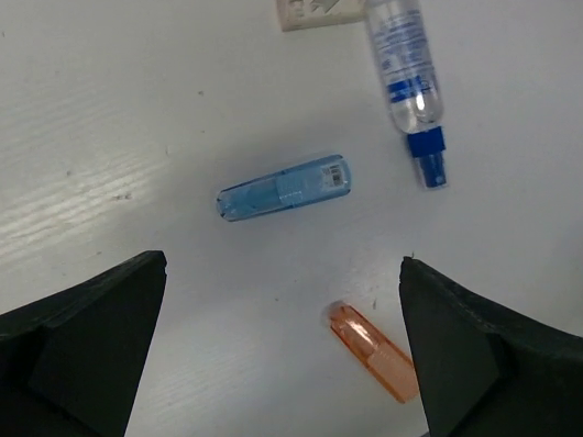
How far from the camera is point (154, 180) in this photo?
0.25 metres

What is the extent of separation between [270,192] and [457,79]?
0.523 ft

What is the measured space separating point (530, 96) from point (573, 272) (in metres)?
0.15

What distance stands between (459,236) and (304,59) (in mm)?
165

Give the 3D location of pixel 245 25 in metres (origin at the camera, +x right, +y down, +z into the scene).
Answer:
(-0.028, -0.117, 0.261)

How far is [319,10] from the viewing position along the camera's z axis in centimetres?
25.7

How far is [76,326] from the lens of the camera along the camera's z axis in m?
0.09

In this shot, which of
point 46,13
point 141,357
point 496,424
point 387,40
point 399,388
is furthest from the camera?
point 399,388

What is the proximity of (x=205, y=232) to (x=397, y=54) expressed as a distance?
0.525ft

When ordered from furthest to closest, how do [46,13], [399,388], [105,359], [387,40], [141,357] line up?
1. [399,388]
2. [387,40]
3. [46,13]
4. [141,357]
5. [105,359]

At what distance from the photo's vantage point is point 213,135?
0.26 m

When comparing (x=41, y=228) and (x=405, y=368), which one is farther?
(x=405, y=368)

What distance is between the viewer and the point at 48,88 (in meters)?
0.24

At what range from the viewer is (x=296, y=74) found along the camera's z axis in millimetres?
271

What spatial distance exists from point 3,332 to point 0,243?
0.19 m

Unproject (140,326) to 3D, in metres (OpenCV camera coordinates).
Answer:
(-0.045, 0.032, 0.129)

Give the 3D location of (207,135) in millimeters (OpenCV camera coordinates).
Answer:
(-50, -50, 259)

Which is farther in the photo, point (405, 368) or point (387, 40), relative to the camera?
point (405, 368)

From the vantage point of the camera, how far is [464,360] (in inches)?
3.53

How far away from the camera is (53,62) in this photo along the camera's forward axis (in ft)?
0.77

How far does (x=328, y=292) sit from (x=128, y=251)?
12.8cm

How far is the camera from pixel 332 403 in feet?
0.96
